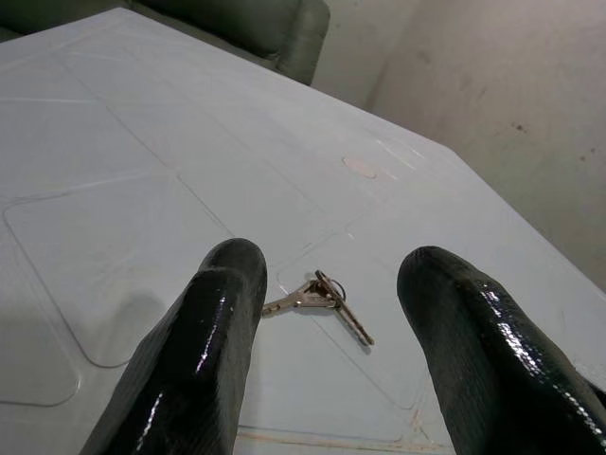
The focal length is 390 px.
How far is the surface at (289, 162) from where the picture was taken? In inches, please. The surface at (289, 162) sits about 16.3 in away.
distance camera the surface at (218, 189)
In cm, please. About 30.1 cm from the camera.
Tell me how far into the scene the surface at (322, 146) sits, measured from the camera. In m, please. The depth is 0.514 m.
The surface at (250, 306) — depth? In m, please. Its depth is about 0.086 m.
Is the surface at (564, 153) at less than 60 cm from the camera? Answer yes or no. no
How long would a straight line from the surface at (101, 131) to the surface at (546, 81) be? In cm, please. Straight line: 107.9 cm.
